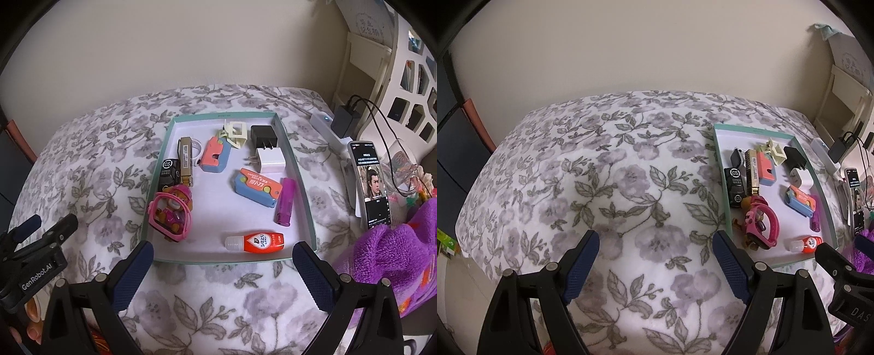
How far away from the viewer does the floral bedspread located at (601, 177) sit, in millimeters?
315
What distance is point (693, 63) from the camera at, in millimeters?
436
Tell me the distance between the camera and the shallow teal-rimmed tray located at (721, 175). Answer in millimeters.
272
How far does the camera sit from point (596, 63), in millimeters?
483
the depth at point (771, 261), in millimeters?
191
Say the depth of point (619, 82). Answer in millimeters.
536
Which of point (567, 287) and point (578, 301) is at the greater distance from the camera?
point (578, 301)
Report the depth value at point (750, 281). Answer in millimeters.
63
